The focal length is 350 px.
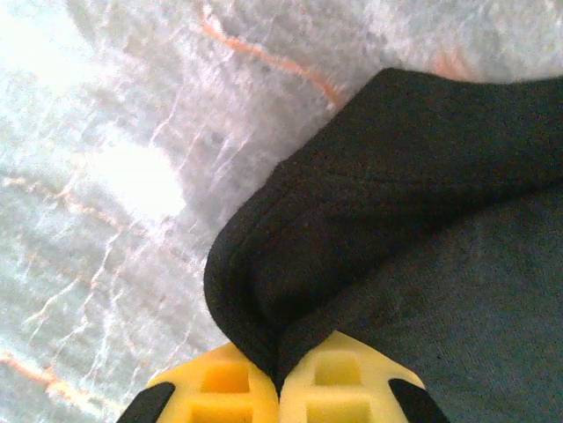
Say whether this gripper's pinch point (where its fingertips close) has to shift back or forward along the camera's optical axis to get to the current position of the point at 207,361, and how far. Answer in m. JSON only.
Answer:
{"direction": "back", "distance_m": 0.021}

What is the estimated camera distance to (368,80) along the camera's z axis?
2.94 inches

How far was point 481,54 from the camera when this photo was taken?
72 millimetres

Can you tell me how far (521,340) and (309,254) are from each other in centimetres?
6.5

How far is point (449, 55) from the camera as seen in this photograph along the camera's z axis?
0.236 ft

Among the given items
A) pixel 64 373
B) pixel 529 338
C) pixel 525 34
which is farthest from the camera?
pixel 64 373

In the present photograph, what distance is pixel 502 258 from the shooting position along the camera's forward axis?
8.7 cm

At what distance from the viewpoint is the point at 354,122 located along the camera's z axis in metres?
0.08

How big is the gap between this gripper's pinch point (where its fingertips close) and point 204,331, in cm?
2.7

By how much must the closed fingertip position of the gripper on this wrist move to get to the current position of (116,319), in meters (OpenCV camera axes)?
(-0.050, -0.002, 0.012)

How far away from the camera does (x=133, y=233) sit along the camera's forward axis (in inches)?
3.64

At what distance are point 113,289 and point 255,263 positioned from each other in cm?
4.5

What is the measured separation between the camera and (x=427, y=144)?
0.08 meters

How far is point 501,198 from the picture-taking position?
8.2 cm

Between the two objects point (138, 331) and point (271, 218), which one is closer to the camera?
point (271, 218)

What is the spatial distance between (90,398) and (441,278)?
123 mm

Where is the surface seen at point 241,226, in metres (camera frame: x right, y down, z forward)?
(-0.009, 0.003, 0.087)

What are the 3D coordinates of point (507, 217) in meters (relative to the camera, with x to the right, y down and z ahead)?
(0.056, 0.001, 0.084)

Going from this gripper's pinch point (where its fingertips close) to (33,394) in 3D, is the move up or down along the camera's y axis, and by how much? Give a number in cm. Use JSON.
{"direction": "down", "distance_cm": 2.9}

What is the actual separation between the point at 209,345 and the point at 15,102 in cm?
8.3

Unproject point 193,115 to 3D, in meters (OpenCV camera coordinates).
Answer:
(-0.019, -0.022, 0.079)

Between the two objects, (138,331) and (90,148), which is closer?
(90,148)

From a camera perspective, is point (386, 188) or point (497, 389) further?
point (497, 389)

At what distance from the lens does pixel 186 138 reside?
0.08 m

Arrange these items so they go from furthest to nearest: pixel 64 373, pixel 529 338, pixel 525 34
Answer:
1. pixel 64 373
2. pixel 529 338
3. pixel 525 34

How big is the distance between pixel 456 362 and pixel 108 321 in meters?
0.10
